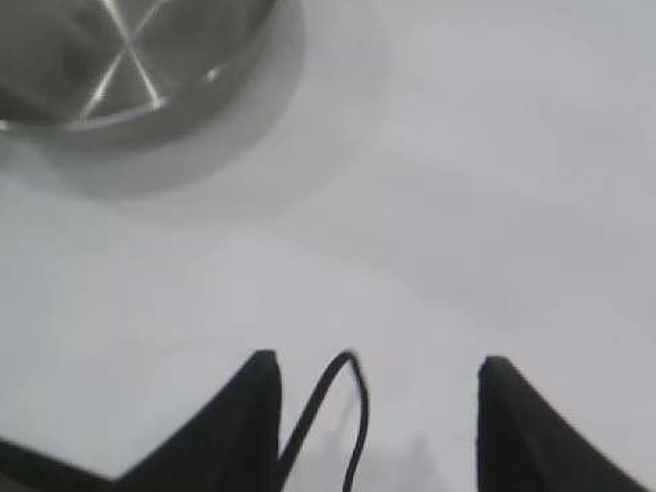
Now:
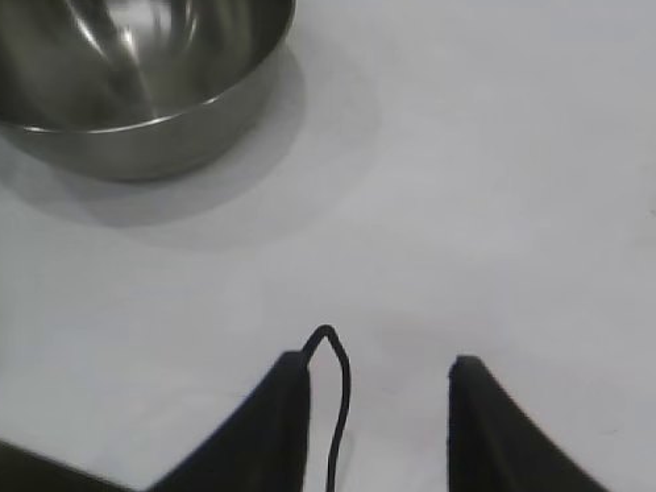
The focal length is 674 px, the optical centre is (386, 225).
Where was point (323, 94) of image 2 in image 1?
[324, 29]
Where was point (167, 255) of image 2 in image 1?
[160, 233]
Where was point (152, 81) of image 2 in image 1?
[129, 12]
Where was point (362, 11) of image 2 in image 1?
out of view
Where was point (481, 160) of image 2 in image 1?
[500, 116]
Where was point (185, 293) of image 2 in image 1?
[181, 278]
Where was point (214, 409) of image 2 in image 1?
hidden
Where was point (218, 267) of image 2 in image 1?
[214, 247]
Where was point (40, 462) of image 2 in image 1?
[46, 466]
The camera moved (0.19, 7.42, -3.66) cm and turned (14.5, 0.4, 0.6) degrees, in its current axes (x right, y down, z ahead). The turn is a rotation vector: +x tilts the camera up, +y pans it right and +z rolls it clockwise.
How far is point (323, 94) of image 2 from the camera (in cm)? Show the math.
Same point in image 1: (324, 29)
Lens distortion: small
Corrected for the turn = (324, 29) rotated by (-14.5, -0.4, -0.6) degrees = (321, 205)
Parallax in y = 205 - 94 = 111 px
Pixels from centre = 205 - 225 = -20 px
Depth = (focal length · move down - pixels from centre · move ahead) / parallax = (674 · 7.42 - (-20) · (-3.66)) / 111 = (5001.08 - 73.2) / 111 = 4927.88 / 111 = 44.4 cm
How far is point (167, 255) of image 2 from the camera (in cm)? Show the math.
Same point in image 1: (160, 233)
Lens distortion: small
Corrected for the turn = (160, 233) rotated by (-14.5, -0.4, -0.6) degrees = (147, 411)
Parallax in y = 411 - 255 = 156 px
Pixels from centre = 411 - 225 = 186 px
Depth = (focal length · move down - pixels from centre · move ahead) / parallax = (674 · 7.42 - 186 · (-3.66)) / 156 = (5001.08 - (-680.76)) / 156 = 5681.84 / 156 = 36.4 cm
